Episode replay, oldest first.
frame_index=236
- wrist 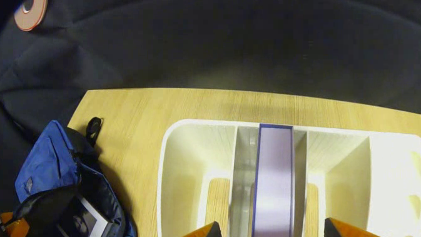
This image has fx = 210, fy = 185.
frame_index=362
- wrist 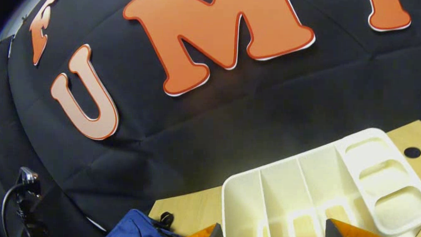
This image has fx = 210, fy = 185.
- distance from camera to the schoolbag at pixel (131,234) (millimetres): 490
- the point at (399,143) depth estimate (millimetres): 387
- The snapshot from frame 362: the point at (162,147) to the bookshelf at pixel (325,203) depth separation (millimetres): 221
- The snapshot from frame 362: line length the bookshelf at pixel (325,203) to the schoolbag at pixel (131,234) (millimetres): 568
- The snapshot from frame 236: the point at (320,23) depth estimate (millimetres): 205
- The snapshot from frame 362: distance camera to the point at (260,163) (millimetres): 571
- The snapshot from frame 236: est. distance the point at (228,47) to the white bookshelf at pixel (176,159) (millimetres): 205
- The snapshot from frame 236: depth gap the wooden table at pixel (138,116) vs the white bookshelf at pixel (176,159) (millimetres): 237
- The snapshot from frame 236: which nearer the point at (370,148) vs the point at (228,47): point at (370,148)
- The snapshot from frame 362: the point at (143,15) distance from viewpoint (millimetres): 387
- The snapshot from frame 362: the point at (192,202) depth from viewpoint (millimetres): 670
